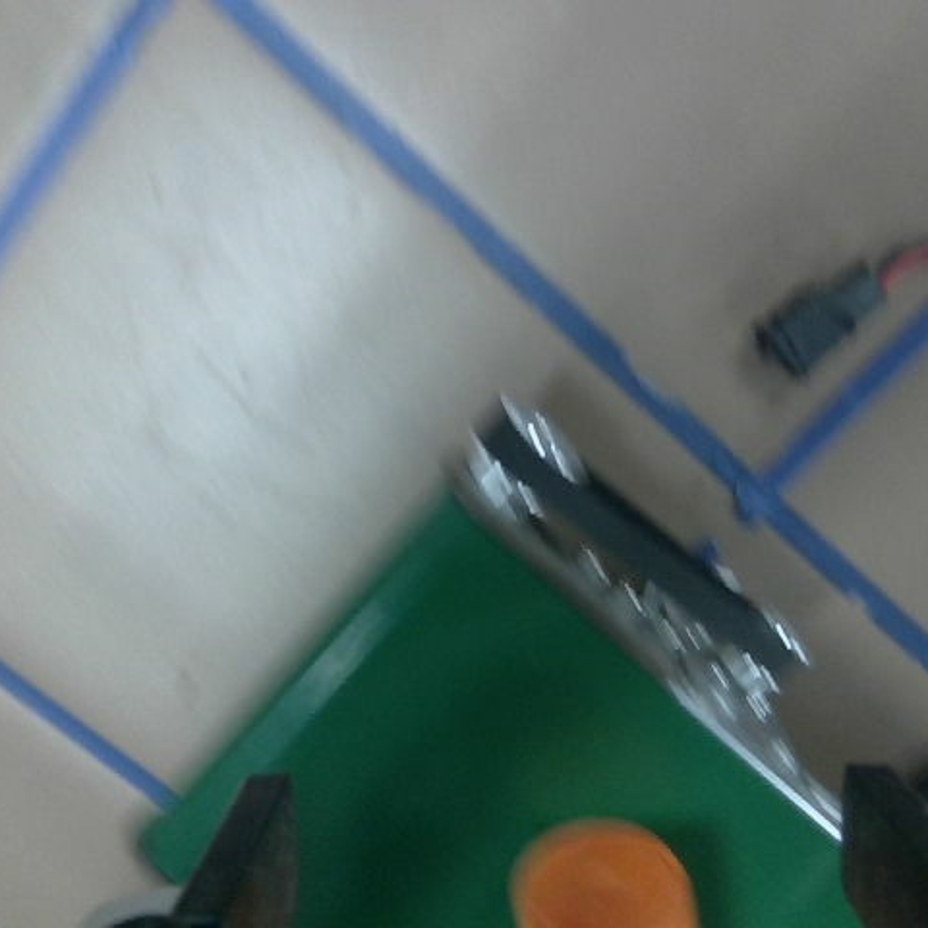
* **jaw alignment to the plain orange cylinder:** Right 1.8 centimetres and down 8.2 centimetres
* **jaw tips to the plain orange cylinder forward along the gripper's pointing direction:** 11.0 centimetres
